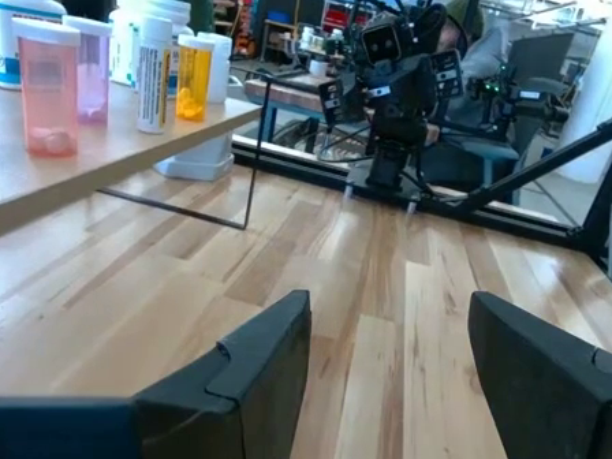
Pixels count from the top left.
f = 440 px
Next: depth of the surface at (603,206) minus depth of the surface at (0,242). Answer: Around 22.9 cm.
Next: depth of the surface at (342,323) minus depth of the surface at (439,430). Answer: Around 10.2 cm.
Next: depth of the surface at (471,155) minus depth of the surface at (148,310). Answer: Around 35.8 cm.
If I'm looking through this camera, how far away is the surface at (116,362)? Answer: Around 31.9 cm.
In three-dimensional space, how far apart are the surface at (148,310) and the surface at (0,242)? Answer: Around 16.6 cm.
